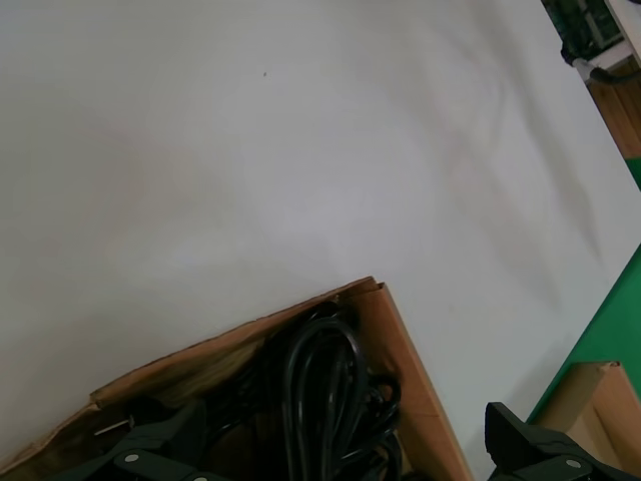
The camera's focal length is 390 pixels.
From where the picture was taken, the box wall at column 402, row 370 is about 28.0 centimeters away.
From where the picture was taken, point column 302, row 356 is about 22.8 centimeters away.
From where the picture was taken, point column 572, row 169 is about 63.6 centimeters away.
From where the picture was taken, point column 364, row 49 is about 43.0 centimeters away.
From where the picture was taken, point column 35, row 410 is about 19.6 centimeters away.
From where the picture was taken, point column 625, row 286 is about 61.9 centimeters away.
